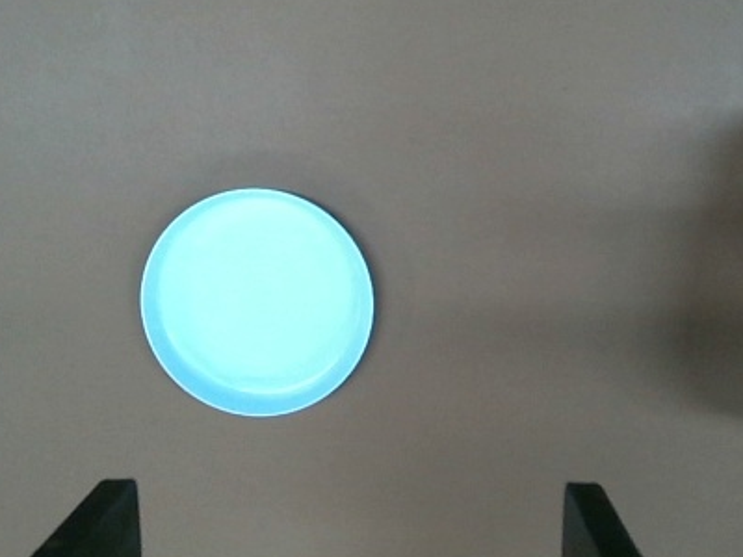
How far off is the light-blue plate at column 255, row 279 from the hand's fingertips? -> 43.7 centimetres.
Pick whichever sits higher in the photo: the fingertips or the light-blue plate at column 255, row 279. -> The light-blue plate at column 255, row 279.
